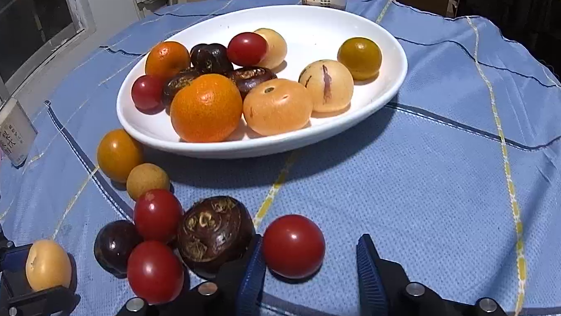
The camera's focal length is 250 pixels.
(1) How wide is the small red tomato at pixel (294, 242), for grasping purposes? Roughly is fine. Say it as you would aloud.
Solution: three centimetres
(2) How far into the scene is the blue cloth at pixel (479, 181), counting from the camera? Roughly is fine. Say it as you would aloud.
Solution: fifteen centimetres
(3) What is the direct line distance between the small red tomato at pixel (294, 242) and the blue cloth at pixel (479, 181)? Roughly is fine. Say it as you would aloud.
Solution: fourteen centimetres
